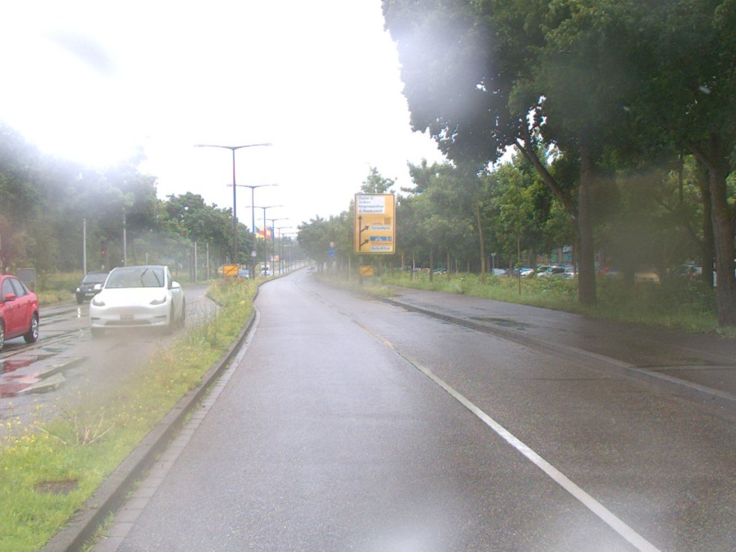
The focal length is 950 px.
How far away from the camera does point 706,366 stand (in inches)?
564

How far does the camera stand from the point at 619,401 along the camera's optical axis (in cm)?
1151

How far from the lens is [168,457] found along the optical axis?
7536mm

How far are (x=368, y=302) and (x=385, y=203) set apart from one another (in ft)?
28.2

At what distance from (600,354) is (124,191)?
54.5 m

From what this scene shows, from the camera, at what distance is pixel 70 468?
6314 mm

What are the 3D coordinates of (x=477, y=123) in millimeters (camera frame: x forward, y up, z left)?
(31174, 4778, -3598)

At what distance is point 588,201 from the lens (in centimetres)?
2942

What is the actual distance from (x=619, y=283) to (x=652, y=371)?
35163 millimetres

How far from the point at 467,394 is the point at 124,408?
14.9 feet

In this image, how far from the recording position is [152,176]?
6826 cm

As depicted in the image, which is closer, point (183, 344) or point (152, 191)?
point (183, 344)

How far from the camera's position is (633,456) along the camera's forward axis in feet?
27.0

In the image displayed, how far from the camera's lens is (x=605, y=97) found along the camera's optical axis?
2163 cm

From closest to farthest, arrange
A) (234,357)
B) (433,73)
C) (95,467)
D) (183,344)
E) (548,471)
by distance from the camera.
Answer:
(95,467)
(548,471)
(183,344)
(234,357)
(433,73)

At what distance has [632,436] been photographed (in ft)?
30.1

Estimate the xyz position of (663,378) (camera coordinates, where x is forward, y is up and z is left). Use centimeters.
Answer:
(1338, -136, -410)

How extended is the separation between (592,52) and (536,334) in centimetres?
580

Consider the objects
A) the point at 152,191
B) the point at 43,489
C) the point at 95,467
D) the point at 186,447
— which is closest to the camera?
the point at 43,489

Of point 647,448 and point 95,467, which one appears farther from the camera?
point 647,448

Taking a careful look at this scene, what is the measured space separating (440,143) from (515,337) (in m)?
11.7

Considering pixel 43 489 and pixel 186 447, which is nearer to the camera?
pixel 43 489

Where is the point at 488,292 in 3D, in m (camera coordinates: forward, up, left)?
(45.47, -0.73, -5.72)
